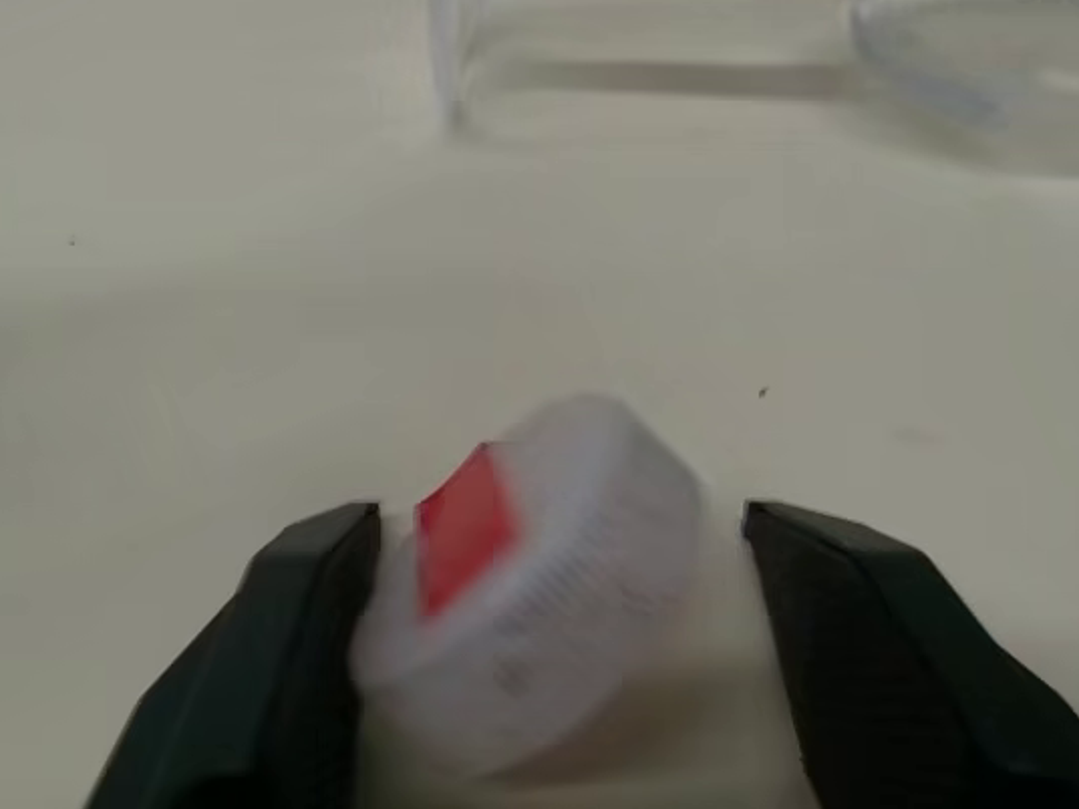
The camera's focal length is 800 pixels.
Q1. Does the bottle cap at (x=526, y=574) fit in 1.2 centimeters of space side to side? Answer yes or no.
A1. No

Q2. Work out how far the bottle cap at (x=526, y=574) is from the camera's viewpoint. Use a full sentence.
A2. Looking through the camera, the bottle cap at (x=526, y=574) is about 7.1 centimeters away.

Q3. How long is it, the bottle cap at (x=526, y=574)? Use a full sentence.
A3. End to end, the bottle cap at (x=526, y=574) spans about 4.2 centimeters.

